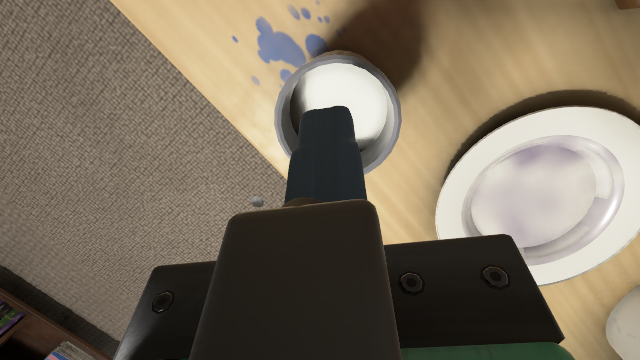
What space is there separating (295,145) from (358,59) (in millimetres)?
65

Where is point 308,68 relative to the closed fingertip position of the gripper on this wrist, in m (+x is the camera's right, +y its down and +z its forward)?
(-0.009, -0.036, 0.032)

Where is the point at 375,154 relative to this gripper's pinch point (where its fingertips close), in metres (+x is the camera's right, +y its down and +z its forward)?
(0.031, 0.007, 0.059)

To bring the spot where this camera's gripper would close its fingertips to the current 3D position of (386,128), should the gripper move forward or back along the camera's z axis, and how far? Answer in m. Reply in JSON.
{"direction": "forward", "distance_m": 0.064}

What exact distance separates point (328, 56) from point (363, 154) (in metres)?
0.070

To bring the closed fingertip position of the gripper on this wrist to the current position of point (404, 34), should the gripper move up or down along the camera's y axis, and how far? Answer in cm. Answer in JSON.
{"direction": "up", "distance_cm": 8.4}

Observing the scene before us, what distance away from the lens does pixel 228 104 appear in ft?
0.824

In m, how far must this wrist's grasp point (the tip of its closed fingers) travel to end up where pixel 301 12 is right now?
0.137

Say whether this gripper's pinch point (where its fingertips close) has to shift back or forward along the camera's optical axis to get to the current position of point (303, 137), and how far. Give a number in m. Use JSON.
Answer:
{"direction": "back", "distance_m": 0.019}

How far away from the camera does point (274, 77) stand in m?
0.240

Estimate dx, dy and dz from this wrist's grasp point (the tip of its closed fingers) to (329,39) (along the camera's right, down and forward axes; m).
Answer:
(0.004, -0.082, 0.099)

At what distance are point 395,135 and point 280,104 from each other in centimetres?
6.7

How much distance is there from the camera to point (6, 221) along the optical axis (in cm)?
140.6

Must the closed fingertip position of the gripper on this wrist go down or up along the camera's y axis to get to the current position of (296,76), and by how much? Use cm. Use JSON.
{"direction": "up", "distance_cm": 3.2}

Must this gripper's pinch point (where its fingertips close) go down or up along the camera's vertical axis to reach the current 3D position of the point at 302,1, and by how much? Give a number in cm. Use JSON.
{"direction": "up", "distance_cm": 10.5}

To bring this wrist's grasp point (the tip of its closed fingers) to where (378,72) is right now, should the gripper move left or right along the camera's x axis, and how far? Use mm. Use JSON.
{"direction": "right", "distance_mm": 27}

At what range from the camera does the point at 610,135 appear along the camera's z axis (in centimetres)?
22.3

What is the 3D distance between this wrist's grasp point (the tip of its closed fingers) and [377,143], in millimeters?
77

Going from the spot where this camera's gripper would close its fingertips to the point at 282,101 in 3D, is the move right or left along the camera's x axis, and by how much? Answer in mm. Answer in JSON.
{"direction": "left", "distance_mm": 24}

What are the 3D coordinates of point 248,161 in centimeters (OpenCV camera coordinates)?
(-28.2, -7.3, 119.1)
